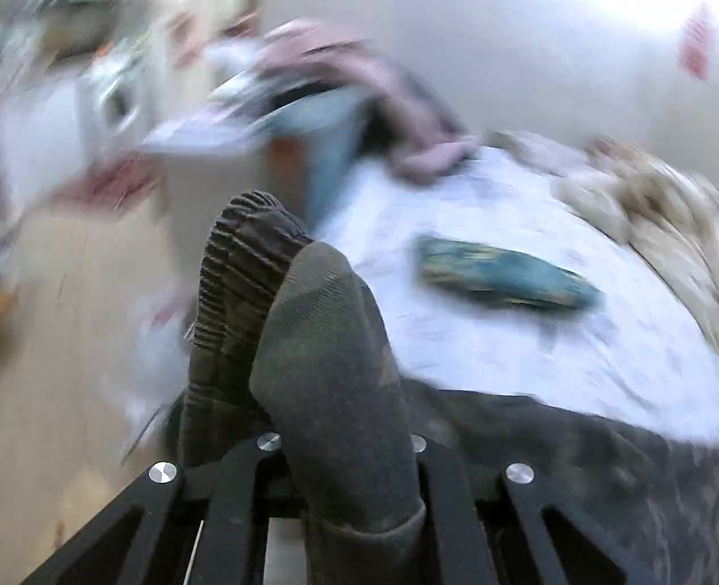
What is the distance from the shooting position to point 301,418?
0.214ft

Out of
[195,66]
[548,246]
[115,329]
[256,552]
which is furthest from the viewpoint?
[195,66]

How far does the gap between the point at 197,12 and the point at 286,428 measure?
3222mm

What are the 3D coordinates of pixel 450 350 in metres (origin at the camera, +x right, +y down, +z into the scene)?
(0.113, 0.071, 0.418)

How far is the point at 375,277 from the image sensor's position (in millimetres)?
487

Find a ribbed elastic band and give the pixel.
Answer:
[239, 260]

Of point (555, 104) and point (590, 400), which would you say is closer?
point (590, 400)

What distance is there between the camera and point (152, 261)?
1206 mm

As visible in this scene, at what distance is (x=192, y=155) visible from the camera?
642 mm

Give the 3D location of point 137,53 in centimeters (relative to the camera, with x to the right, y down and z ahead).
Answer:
(-163.8, -180.0, 177.6)

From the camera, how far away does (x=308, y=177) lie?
17.15 inches

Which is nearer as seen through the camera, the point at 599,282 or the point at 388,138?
the point at 599,282

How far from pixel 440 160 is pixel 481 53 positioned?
894 mm

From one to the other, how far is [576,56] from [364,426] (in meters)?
1.82

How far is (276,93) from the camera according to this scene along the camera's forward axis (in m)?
0.71

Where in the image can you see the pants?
(326, 364)

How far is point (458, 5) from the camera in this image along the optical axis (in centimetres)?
109.1

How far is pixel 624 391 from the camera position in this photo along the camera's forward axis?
15.26 inches

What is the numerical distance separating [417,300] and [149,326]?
2.048ft
